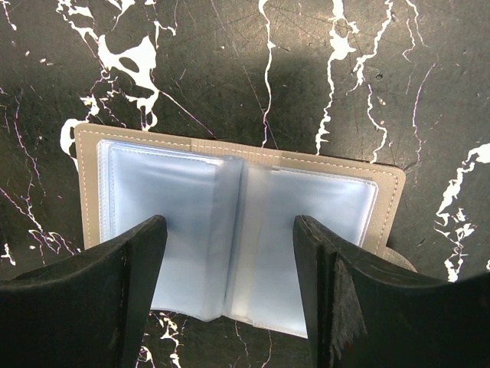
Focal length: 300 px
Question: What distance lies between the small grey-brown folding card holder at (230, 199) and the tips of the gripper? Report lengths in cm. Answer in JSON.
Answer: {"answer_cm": 1.1}

